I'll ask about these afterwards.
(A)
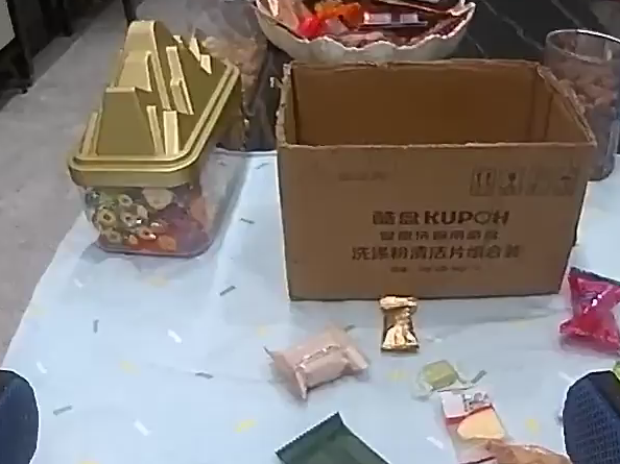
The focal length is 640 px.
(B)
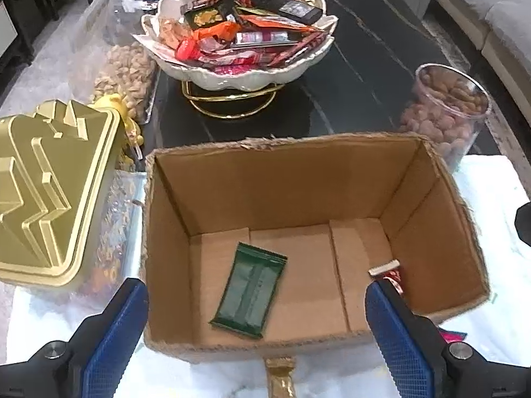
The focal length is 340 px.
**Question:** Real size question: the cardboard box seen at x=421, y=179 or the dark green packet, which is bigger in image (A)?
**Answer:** The cardboard box.

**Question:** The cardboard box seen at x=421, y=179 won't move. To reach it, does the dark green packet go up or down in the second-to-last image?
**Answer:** Up.

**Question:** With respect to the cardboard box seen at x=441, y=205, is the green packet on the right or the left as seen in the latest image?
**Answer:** Left.

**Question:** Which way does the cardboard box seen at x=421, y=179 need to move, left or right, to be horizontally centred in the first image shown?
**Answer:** Left.

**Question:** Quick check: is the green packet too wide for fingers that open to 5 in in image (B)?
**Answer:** No.

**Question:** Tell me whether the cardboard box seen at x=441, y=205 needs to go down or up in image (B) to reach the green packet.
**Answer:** Down.

